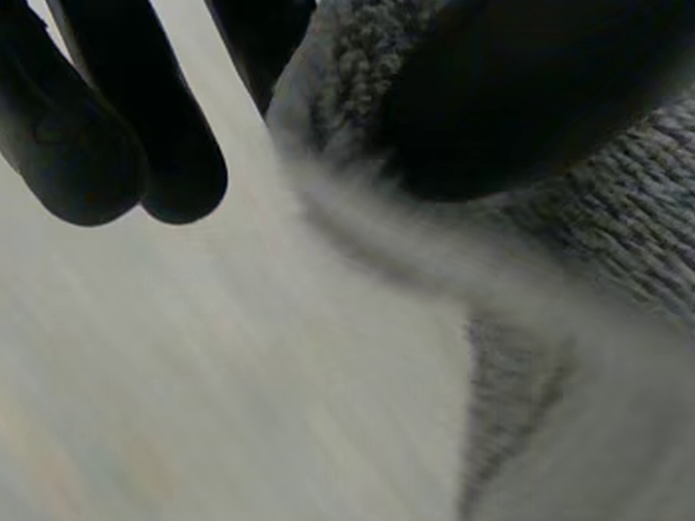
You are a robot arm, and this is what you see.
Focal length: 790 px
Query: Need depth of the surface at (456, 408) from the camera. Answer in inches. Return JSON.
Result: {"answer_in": 21.4}
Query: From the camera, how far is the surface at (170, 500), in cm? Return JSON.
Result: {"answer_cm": 50.9}
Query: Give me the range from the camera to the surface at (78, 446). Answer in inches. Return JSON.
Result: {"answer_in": 20.1}
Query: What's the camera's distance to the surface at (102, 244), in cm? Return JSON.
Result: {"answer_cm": 53.9}
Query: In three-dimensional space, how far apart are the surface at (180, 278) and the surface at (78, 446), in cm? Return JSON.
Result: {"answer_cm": 12.9}
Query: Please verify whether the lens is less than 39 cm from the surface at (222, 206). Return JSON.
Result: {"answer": false}
